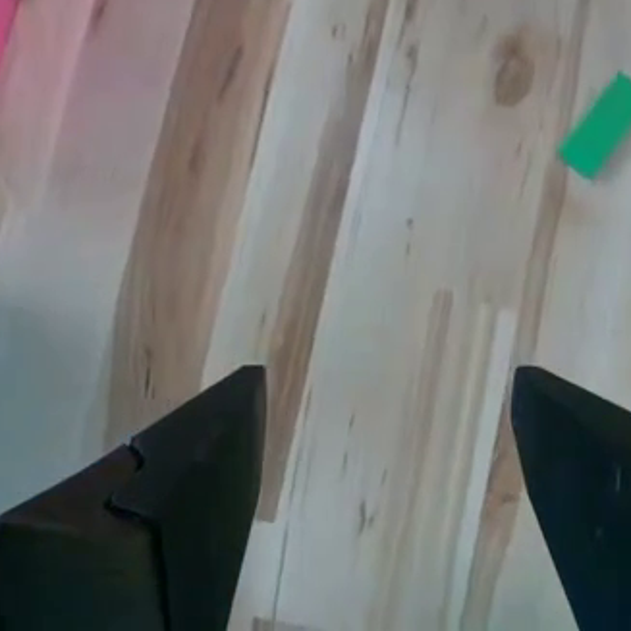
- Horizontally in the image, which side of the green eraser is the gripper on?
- Left
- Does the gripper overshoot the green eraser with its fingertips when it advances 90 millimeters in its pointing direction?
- No
